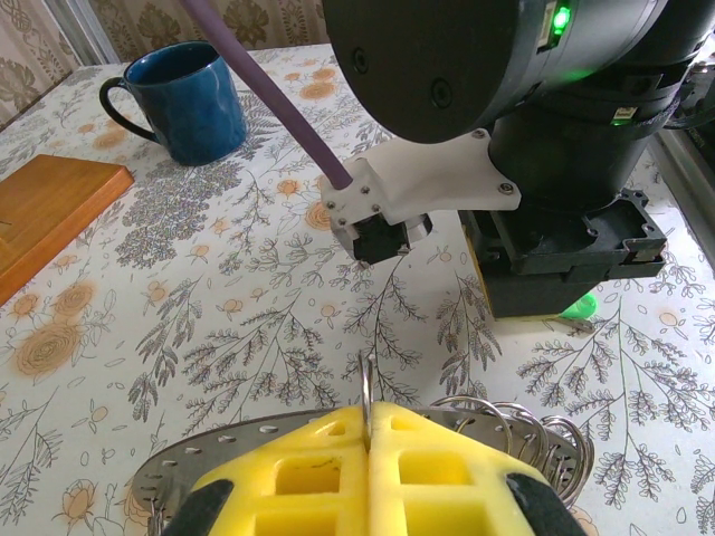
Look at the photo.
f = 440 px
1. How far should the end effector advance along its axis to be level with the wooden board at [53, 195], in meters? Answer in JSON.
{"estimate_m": 0.308}
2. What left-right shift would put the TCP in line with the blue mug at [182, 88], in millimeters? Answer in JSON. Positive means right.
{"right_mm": -152}
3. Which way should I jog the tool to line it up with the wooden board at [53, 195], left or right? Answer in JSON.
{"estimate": "left"}
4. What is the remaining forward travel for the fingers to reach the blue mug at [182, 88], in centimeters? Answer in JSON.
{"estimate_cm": 32.0}
